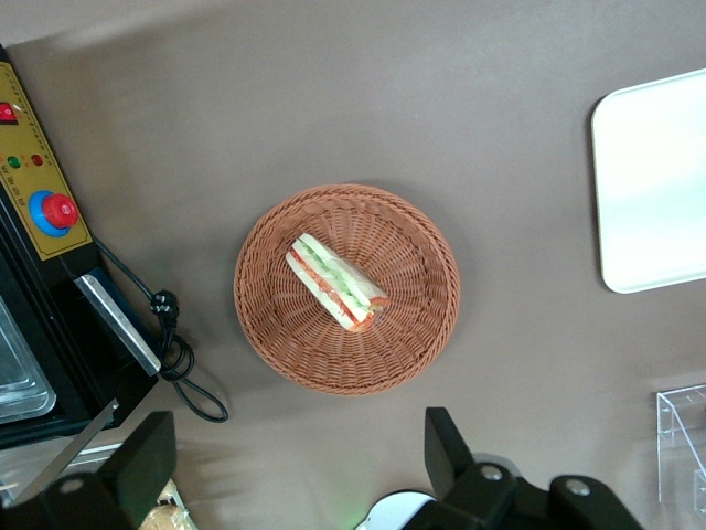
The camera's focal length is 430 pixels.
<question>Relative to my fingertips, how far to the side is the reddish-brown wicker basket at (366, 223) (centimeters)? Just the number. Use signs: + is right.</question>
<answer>2.9</answer>
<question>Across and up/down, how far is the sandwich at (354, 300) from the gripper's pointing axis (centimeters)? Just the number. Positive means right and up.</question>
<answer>(1.2, -3.7)</answer>
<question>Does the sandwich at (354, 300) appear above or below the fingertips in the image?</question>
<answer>above</answer>
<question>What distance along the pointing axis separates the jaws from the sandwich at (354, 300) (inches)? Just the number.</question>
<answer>13.0</answer>
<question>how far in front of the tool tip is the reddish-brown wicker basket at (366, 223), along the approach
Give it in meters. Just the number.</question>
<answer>0.417</answer>
